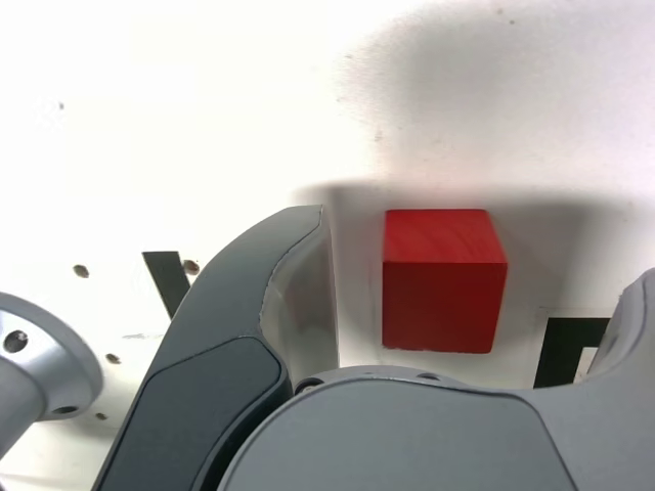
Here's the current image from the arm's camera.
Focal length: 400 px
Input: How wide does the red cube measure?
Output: around 3.8 centimeters
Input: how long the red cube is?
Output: around 5.4 centimeters
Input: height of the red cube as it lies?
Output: around 4.3 centimeters
